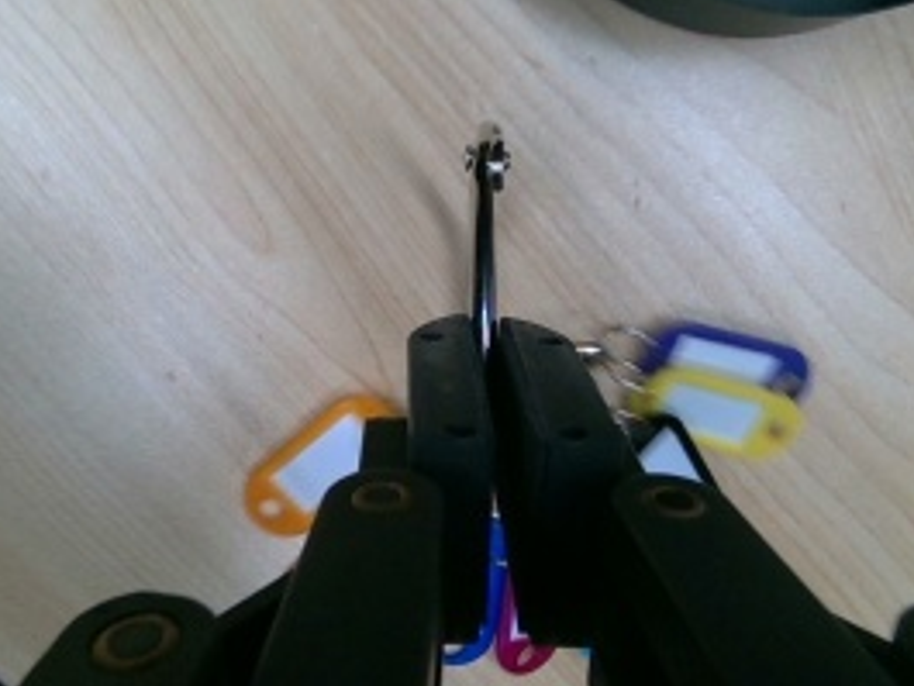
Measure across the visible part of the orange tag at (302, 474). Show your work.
Physical size: about 4.5 cm
Opposite edges: (260, 526), (366, 398)
Size in the image = sqrt((366 - 260)^2 + (526 - 398)^2) = 166 px
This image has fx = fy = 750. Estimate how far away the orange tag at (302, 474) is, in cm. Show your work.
Distance from the camera = focal length * physical size / size in the image = 750 * 4.5 / 166 = 20.3 cm
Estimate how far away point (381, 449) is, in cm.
9.2
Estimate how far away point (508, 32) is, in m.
0.177
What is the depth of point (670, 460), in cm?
19.1
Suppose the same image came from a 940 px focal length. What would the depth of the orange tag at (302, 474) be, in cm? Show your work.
Distance from the camera = focal length * physical size / size in the image = 940 * 4.5 / 166 = 25.5 cm
